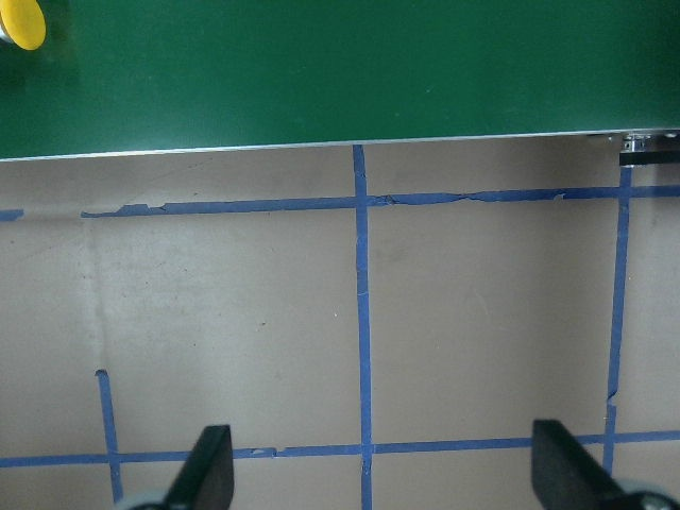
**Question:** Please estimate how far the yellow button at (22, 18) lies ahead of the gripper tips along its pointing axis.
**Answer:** Roughly 187 mm ahead of the tips.

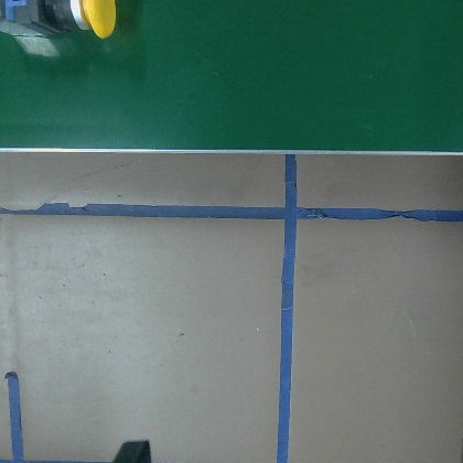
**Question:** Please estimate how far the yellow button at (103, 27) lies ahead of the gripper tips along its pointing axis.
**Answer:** Roughly 198 mm ahead of the tips.

